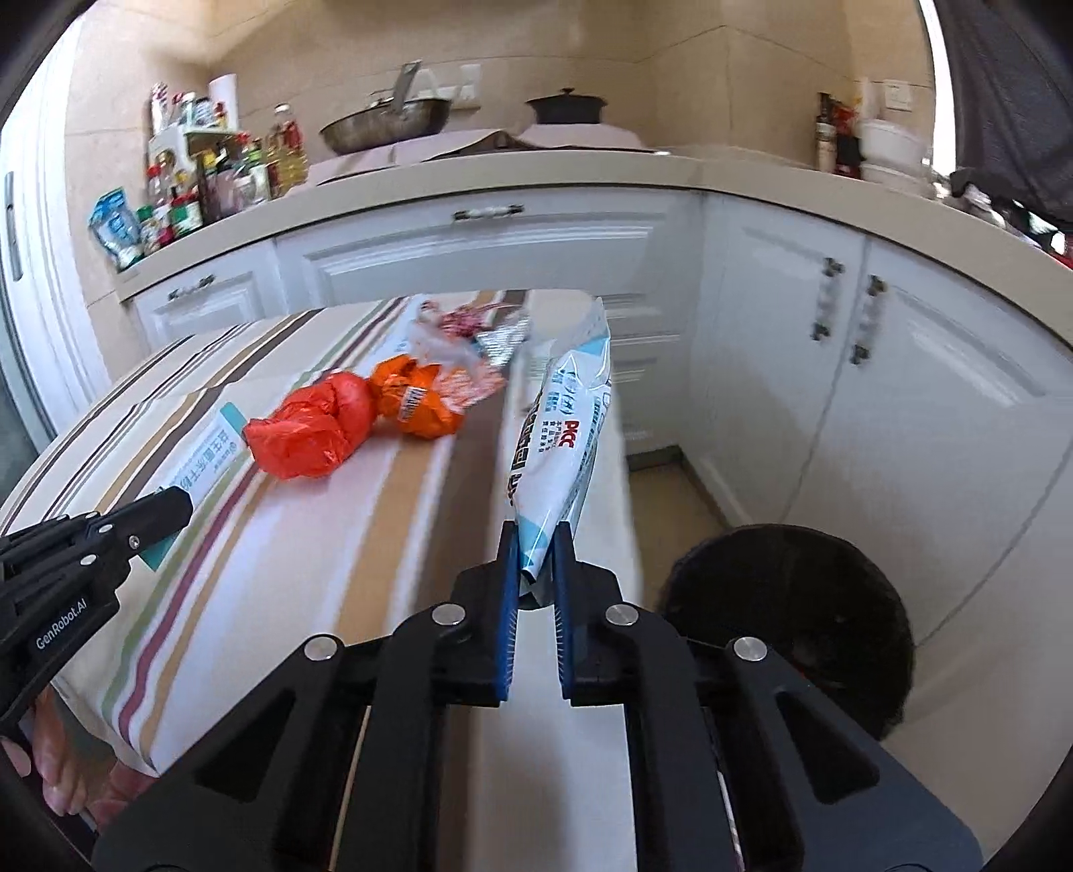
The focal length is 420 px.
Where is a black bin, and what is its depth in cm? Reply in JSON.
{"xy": [799, 588], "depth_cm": 37.0}
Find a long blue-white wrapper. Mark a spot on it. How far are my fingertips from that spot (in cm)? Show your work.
Where the fingertips would meet: pixel (541, 547), depth ≈ 12.9 cm
Long blue-white wrapper: pixel (560, 431), depth ≈ 13.8 cm
Ahead = object depth − fingertip depth = 13.8 − 12.9 = 0.9 cm
Right of the fingertips ≈ 0.7 cm
Down from the fingertips ≈ -3.7 cm
Distance = √(ahead² + right² + down²) = √(0.9² + 0.7² + (-3.7)²) = 3.9 cm
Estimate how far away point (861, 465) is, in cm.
43.1
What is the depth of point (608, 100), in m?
0.940
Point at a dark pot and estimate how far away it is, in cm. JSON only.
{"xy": [568, 107], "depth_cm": 73.0}
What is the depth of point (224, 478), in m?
0.215
